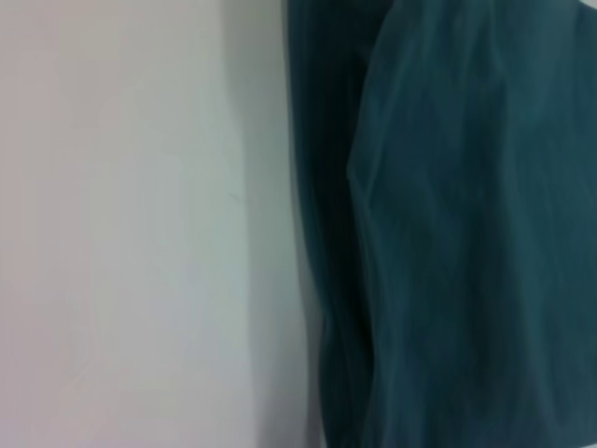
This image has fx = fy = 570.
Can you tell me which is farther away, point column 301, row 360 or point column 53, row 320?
point column 301, row 360
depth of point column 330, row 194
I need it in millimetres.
218
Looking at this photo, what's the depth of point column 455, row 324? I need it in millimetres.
221
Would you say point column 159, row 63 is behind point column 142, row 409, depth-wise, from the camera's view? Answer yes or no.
Yes.
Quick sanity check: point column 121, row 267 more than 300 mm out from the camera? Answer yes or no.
No.
